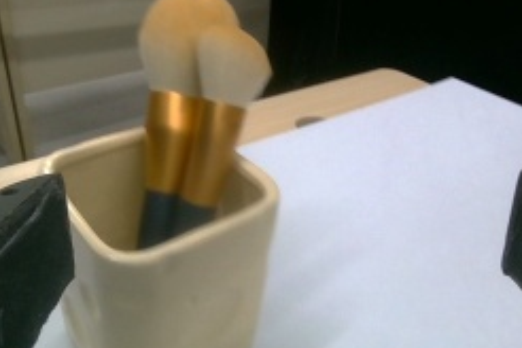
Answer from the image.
[request] Rotating the picture 90 degrees counterclockwise, which would sit farther right, the makeup brush at (x=189, y=7) or the gold ferrule at (x=221, y=117)?
[reply] The gold ferrule
[request] After mirroring the image left-to-right, is the cup at (x=162, y=302) on the right or left side?
[reply] Right
